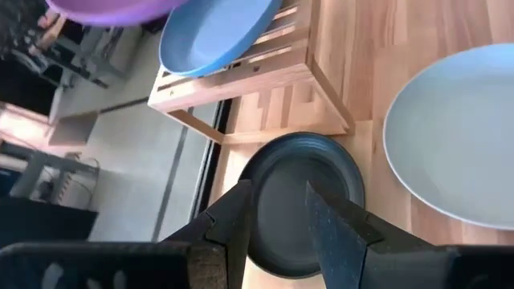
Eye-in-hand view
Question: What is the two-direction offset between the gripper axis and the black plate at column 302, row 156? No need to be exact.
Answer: 5 cm right / 9 cm down

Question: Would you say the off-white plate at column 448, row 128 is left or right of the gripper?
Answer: right

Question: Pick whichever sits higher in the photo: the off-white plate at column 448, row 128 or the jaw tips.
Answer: the off-white plate at column 448, row 128

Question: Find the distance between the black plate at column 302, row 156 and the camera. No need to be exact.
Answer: approximately 39 cm

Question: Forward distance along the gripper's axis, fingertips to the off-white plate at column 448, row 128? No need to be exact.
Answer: approximately 19 cm

